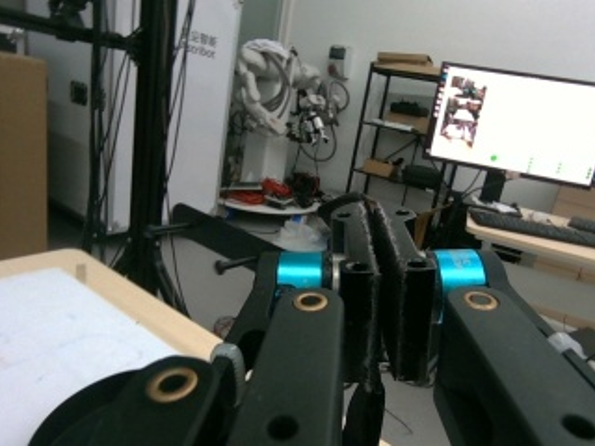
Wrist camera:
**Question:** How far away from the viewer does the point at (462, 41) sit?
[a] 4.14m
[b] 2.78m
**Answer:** [b]

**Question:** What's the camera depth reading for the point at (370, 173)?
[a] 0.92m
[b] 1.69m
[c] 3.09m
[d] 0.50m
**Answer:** [c]

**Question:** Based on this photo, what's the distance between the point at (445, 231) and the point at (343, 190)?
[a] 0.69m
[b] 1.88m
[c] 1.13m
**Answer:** [c]

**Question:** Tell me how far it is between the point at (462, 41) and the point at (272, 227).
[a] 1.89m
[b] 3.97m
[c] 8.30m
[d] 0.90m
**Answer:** [a]

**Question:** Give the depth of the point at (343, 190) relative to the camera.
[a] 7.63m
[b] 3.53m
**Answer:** [b]

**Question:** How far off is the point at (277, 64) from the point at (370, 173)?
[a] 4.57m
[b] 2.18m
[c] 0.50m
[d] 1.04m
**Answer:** [d]

